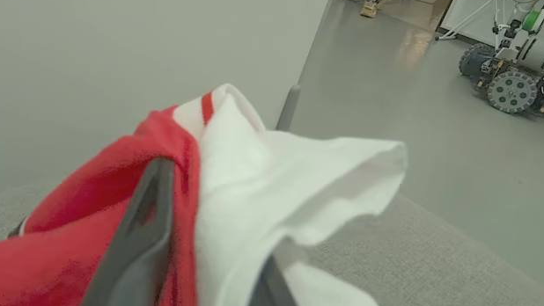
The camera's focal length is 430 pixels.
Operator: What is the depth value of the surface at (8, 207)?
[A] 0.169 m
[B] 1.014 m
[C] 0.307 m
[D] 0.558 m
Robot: C
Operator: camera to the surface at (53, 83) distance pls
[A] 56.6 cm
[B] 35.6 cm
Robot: A
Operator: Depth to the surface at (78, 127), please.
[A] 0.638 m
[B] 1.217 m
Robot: A
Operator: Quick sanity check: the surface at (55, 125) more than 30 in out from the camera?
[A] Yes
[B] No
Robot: B
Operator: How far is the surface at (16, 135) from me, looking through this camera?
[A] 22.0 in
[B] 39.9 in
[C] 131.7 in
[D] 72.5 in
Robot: A
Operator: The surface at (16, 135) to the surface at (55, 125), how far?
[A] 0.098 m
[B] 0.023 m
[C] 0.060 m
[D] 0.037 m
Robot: C
